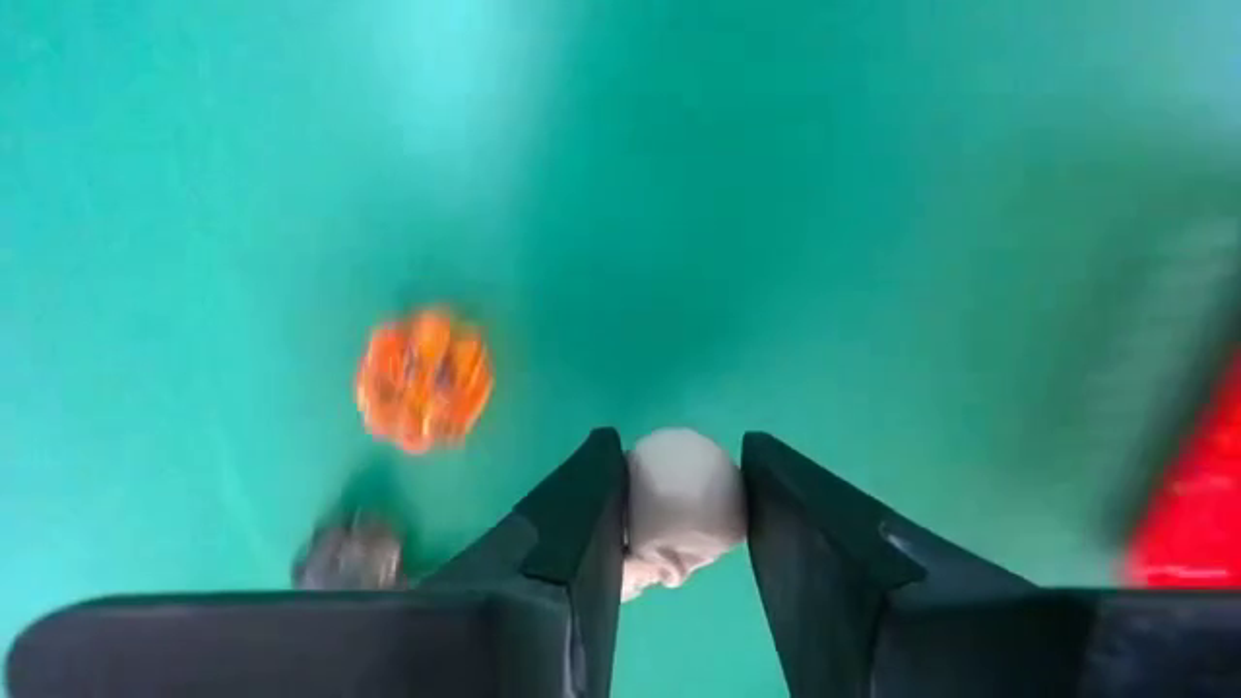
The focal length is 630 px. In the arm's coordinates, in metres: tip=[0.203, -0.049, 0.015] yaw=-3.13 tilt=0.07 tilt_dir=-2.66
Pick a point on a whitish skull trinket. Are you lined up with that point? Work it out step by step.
Whitish skull trinket: at (681, 497)
Where the gripper would land: (684, 464)
Offset right in the picture ≈ -0.003 m
Offset up in the picture ≈ 0.003 m
Picture right, in the arm's axes = (cos(yaw), sin(yaw)) = (cos(-3.13), sin(-3.13)) = (-1.000, -0.012)
Picture up, in the arm's axes = (-sin(yaw), cos(yaw)) = (0.012, -1.000)
Move = offset right * picture right + offset up * picture up = -0.003 * (-1.000, -0.012) + 0.003 * (0.012, -1.000) = (0.003, -0.003) m
Goal = tip + move = (0.203, -0.049) + (0.003, -0.003) = (0.206, -0.052) m
Distance to move = sqrt(0.003^2 + (-0.003)^2) = 0.004 m
Lined up (within 0.02 m)? 0.004 < 0.02, so yes
